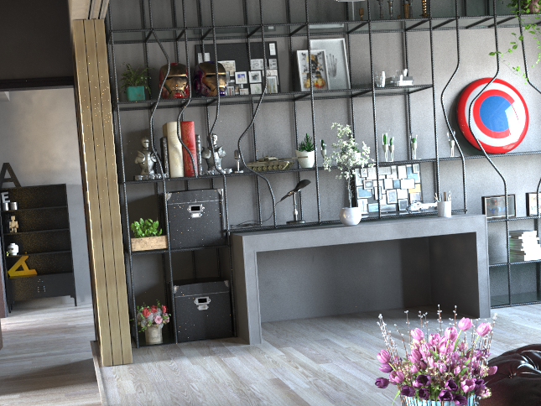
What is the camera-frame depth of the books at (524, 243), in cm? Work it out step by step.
Opposite edges: (509, 244), (537, 241)
Actual size across the line of sight ≈ 26.7 cm
Apparent size = √((537 − 509)² + (244 − 241)²) = 28 px
Focal length ≈ 740 px
Distance from the camera = focal length × actual size / apparent size = 740 × 26.7 / 28 = 705.6 cm
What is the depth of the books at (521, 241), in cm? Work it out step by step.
Opposite edges: (509, 241), (537, 241)
Actual size across the line of sight ≈ 26.7 cm
Apparent size = 537 − 509 = 28 px
Distance from the camera = focal length × actual size / apparent size = 740 × 26.7 / 28 = 705.6 cm
